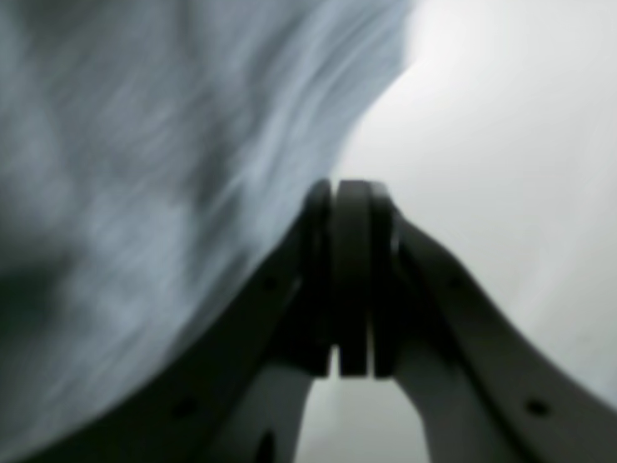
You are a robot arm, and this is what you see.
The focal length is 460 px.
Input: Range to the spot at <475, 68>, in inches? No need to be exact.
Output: 10 in
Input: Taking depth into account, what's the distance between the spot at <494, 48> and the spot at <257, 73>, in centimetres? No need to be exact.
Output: 15 cm
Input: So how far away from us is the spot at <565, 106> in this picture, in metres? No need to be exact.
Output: 0.29 m
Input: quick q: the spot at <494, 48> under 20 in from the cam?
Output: yes
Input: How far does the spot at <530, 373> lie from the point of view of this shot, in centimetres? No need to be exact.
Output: 6 cm
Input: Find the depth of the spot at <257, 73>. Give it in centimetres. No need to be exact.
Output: 18 cm
